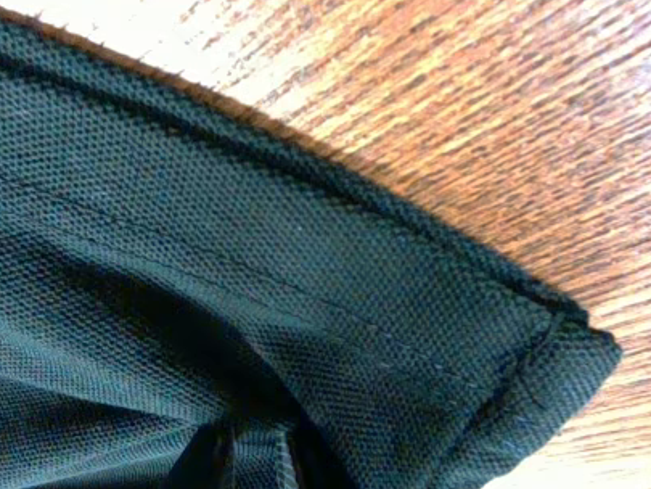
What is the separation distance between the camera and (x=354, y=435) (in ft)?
0.28

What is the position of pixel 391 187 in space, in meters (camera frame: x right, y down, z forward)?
(0.008, -0.007, 0.063)

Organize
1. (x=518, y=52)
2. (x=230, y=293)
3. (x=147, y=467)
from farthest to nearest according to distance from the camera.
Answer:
(x=147, y=467), (x=230, y=293), (x=518, y=52)

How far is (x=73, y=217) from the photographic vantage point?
0.217 ft

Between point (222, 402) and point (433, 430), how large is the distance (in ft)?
0.11

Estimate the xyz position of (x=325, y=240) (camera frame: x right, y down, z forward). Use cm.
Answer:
(0.0, -0.1, 6.6)

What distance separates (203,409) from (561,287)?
54mm

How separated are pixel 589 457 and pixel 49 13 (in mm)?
102

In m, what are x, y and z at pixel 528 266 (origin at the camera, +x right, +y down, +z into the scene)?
(0.025, 0.003, 0.068)

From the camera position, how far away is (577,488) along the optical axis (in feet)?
0.32

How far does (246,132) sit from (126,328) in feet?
0.12

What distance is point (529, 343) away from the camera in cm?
7.3

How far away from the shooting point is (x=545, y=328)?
0.07 m

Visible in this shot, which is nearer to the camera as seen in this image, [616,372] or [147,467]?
[616,372]

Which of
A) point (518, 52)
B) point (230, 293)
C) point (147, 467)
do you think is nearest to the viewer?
point (518, 52)

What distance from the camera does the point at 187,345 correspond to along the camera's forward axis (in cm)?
7.8

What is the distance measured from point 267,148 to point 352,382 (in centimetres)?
4.0

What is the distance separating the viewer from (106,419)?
0.09 meters

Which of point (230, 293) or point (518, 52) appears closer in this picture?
point (518, 52)

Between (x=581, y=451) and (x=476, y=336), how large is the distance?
0.114 ft

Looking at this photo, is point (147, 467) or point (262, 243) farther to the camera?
point (147, 467)

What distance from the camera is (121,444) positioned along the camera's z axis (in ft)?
0.30

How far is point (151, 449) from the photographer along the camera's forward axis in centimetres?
9.1
